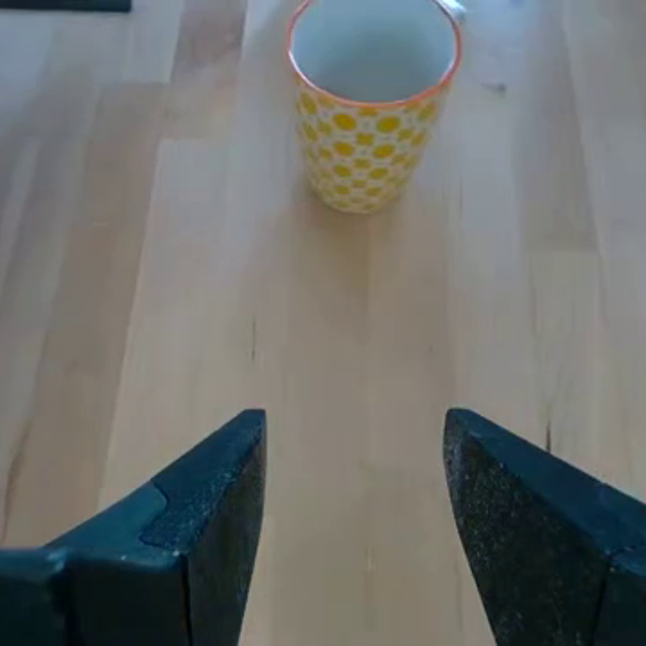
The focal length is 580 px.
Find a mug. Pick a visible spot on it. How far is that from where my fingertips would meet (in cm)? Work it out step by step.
Where the fingertips would meet: at (353, 430), depth ≈ 11.0 cm
Mug: at (372, 47), depth ≈ 32.4 cm
Forward = object depth − fingertip depth = 32.4 − 11.0 = 21.4 cm
Right of the fingertips ≈ 3.0 cm
Down from the fingertips ≈ -17.7 cm
Total distance = √(forward² + right² + down²) = √(21.4² + 3.0² + (-17.7)²) = 27.9 cm
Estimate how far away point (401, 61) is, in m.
0.325
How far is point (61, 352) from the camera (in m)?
0.336
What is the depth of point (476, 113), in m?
0.396
